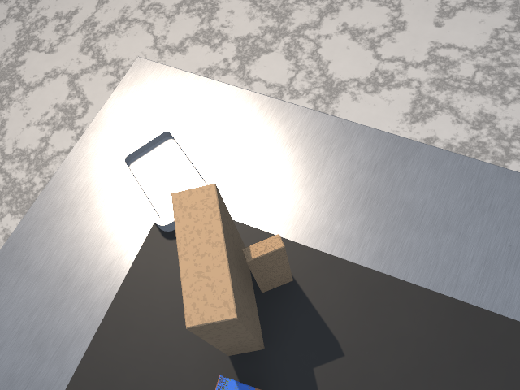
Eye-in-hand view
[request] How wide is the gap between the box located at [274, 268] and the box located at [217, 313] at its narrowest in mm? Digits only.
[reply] 6
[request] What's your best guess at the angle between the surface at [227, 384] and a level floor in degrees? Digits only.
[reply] 0
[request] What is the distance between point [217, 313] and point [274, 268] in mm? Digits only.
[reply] 111
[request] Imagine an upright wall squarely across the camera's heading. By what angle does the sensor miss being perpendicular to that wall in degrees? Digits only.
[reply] 27
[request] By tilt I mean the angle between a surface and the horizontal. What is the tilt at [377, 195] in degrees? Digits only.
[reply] 0
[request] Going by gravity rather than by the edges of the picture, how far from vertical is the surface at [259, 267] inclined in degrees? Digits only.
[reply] 0
